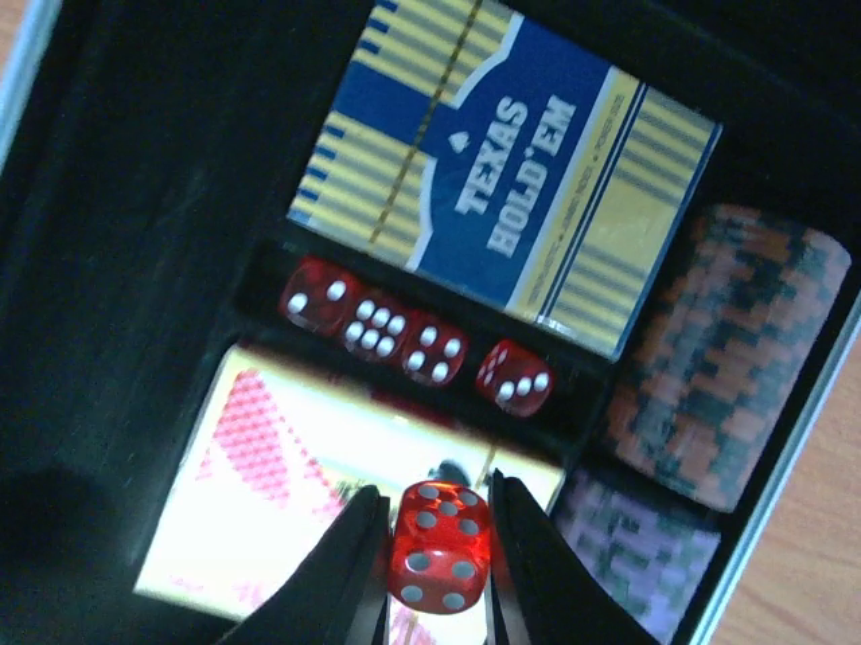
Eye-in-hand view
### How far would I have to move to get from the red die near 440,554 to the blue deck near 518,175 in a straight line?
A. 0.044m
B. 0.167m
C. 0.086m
C

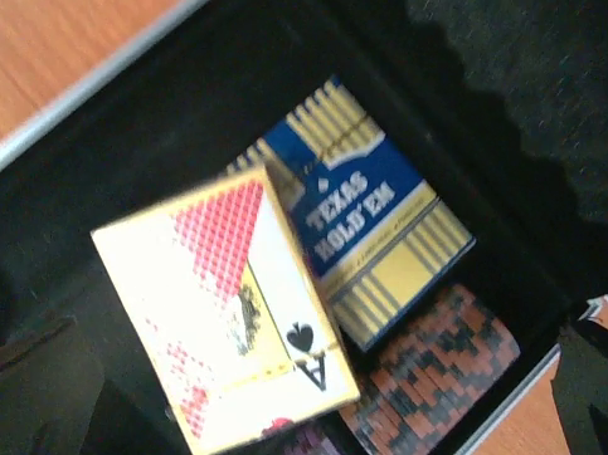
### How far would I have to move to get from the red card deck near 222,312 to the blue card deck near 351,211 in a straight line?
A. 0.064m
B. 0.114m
A

